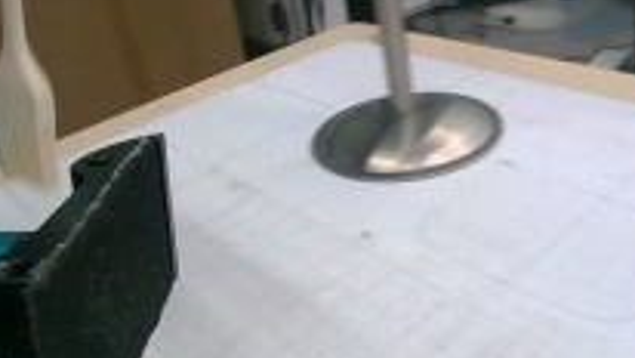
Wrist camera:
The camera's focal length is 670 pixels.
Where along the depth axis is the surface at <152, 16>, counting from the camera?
about 1944 millimetres
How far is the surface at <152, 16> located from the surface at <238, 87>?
about 1381 millimetres
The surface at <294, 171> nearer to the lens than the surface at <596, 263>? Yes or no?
no
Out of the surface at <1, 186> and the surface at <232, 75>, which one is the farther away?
the surface at <232, 75>
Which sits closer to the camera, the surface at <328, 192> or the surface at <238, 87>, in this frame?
the surface at <328, 192>
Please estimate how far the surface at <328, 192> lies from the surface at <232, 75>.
about 339 millimetres
